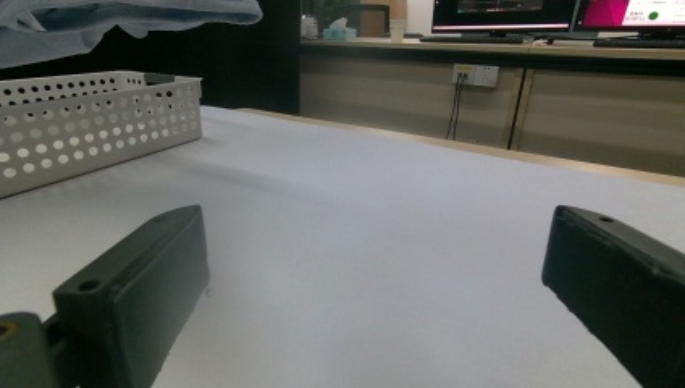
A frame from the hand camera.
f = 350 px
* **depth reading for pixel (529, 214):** 31.1 cm
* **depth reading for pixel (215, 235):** 27.9 cm
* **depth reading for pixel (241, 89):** 124.6 cm
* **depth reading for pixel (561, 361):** 17.5 cm
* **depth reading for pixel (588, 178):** 38.0 cm
